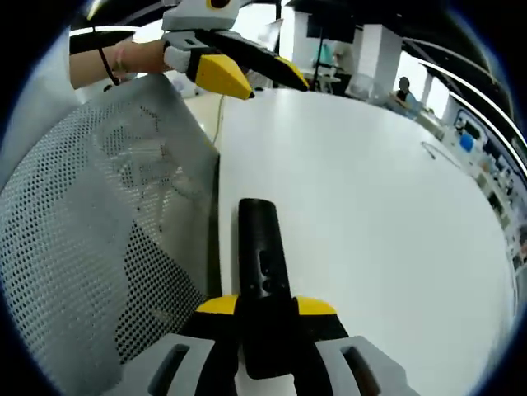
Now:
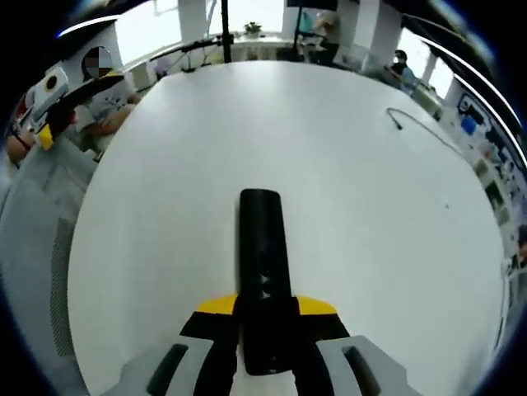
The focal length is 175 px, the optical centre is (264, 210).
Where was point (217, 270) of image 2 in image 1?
[413, 236]
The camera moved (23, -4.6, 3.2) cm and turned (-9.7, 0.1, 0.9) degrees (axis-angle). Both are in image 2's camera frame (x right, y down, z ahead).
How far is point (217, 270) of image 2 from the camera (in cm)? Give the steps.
Match in image 1: (413, 236)
Lens distortion: too large to triangulate
Estimated depth ≈ 13.4 cm
